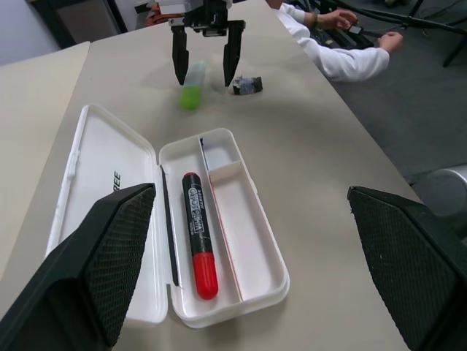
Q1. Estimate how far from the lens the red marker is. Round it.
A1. 9 inches

